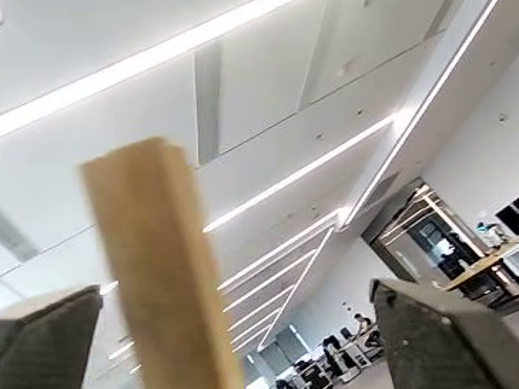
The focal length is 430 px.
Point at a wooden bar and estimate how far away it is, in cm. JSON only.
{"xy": [143, 195], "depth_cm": 9.7}
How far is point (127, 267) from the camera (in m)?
0.101
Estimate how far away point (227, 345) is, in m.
0.105
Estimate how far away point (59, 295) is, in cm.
8.7
